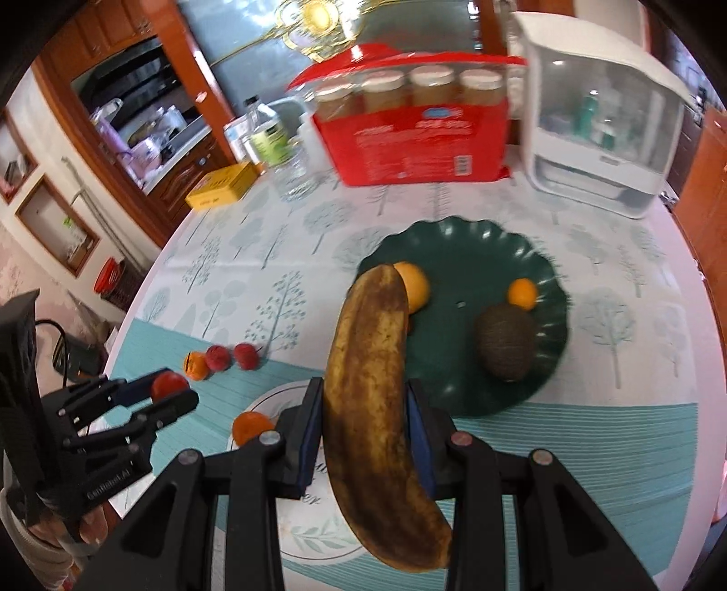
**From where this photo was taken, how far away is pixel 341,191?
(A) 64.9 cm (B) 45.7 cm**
(B)

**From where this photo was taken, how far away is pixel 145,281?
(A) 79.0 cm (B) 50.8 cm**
(B)

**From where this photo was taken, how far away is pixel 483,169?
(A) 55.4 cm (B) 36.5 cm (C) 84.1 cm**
(B)

